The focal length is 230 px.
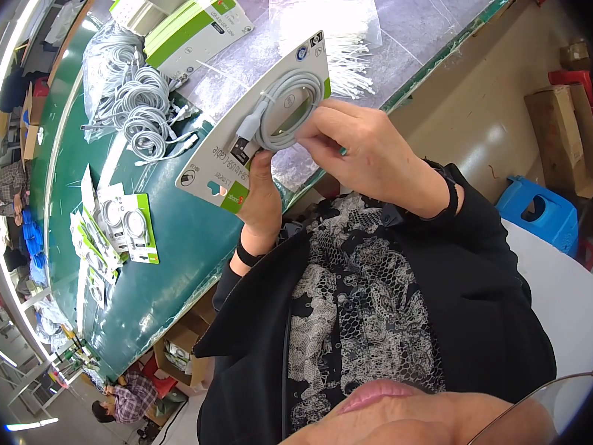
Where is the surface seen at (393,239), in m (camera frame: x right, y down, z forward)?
(0.115, 0.020, 0.252)

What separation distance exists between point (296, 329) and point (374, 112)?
0.217 m

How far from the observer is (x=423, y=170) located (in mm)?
188

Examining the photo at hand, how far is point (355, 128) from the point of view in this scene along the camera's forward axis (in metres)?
0.155

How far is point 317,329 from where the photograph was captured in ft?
0.657

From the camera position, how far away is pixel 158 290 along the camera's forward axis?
517 mm

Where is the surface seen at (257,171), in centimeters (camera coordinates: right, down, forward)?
(-3.7, -4.9, 21.5)

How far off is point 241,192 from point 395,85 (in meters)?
0.304

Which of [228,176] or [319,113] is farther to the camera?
[228,176]

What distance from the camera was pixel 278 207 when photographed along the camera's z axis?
25.6 centimetres

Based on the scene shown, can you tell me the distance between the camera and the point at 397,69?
0.290 meters

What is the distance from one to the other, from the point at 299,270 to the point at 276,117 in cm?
18.9

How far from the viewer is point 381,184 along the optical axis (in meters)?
0.180

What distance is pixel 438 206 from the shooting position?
19.8 centimetres

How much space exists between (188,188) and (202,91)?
0.316 meters

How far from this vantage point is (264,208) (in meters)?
0.245

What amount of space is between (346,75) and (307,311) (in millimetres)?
345

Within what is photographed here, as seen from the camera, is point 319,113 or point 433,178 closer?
point 319,113

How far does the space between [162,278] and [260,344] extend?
0.435 m

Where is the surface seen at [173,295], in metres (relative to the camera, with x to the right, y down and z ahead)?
(-0.317, 0.194, 0.510)
